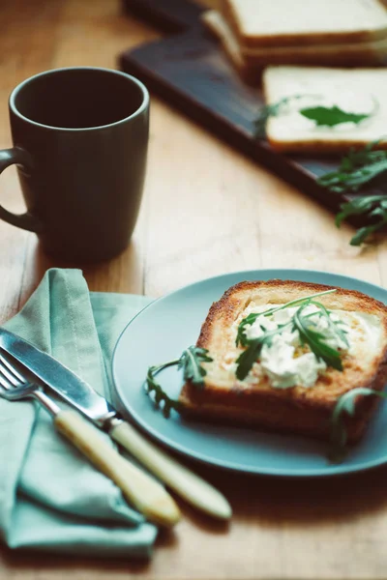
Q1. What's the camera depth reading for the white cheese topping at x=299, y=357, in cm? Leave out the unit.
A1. 56.7

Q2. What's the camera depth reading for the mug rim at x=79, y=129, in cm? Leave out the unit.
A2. 67.8

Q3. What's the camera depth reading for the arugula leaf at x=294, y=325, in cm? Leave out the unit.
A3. 56.7

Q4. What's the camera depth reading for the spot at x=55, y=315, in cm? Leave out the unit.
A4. 66.1

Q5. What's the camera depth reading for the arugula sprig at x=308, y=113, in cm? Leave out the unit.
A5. 82.8

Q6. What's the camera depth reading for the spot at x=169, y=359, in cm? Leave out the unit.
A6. 61.6

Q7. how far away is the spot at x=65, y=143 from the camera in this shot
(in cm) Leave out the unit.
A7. 66.5

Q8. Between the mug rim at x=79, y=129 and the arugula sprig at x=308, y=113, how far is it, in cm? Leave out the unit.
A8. 21.8

